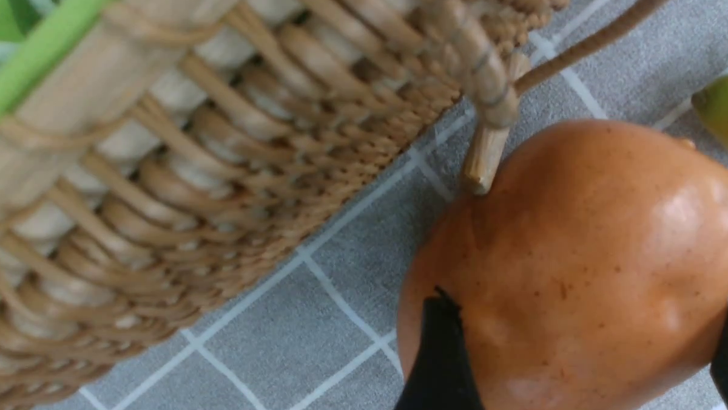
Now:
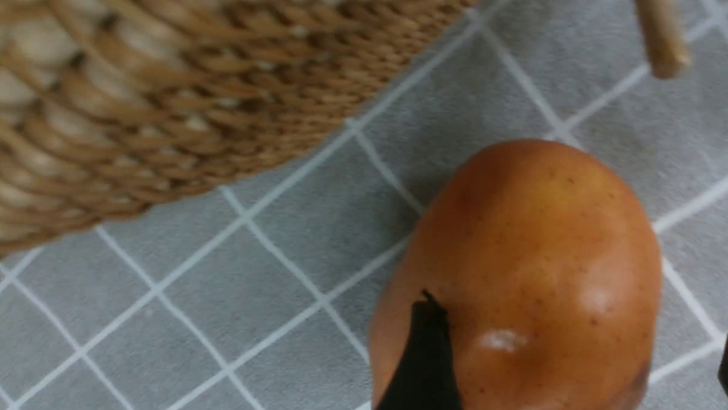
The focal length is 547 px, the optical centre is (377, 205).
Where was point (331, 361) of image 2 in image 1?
out of view
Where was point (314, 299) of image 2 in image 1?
out of view
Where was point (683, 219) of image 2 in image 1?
hidden
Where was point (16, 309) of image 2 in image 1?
out of view
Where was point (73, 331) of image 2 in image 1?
out of view
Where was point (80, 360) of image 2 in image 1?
out of view
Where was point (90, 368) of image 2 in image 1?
out of view
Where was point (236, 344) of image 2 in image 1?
out of view
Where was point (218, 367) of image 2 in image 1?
out of view
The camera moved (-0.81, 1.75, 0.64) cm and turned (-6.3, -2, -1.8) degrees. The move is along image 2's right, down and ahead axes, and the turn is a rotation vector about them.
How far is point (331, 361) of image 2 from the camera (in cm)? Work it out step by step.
Match in image 1: out of view, so can't triangulate
Depth by eye ~ 18.3 cm
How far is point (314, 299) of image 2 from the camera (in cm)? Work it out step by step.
Match in image 1: out of view, so can't triangulate
Depth by eye ~ 18.0 cm
